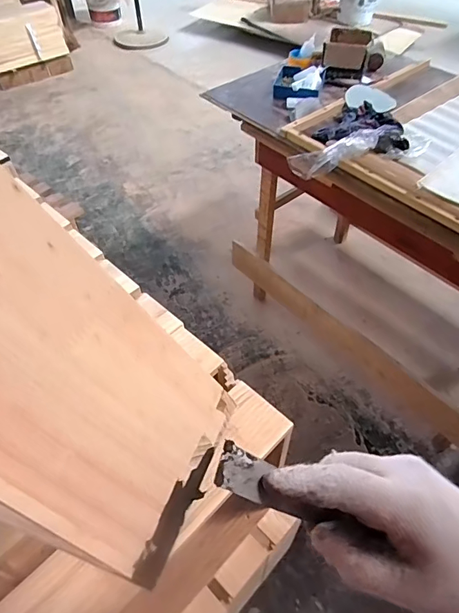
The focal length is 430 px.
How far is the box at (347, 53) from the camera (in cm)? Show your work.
Edges: (347, 27), (347, 79)
Physical size: about 16.6 cm
Size in pixels = 79 - 27 = 52 px
Depth = focal length * physical size / size in pixels = 430 * 16.6 / 52 = 137.3 cm
